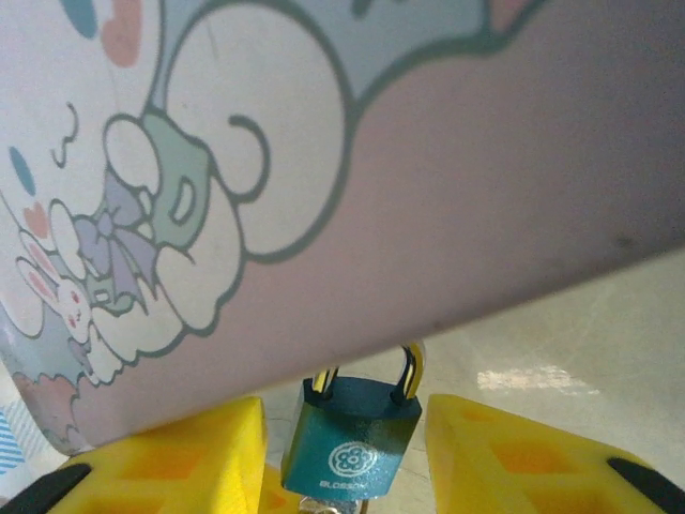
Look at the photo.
> Distance of pixel 315,420 relative to pixel 678,321? Report lengths in centimeters. Answer in JSON.
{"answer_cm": 7.6}
> What's the distance to pixel 502,338 from the camera position? Report lengths in centimeters. Answer in JSON.
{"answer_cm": 10.8}
> Find the distance between pixel 315,420 and the camera. Report lengths in centimeters. Answer in JSON.
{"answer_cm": 8.4}
> How far does the camera sit from pixel 556,420? Report lengths in centimeters. Answer in JSON.
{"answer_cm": 10.5}
> I need the depth offset of pixel 472,357 relative to pixel 667,379, please. Report lengths in centimeters. Answer in JSON.
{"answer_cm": 2.6}
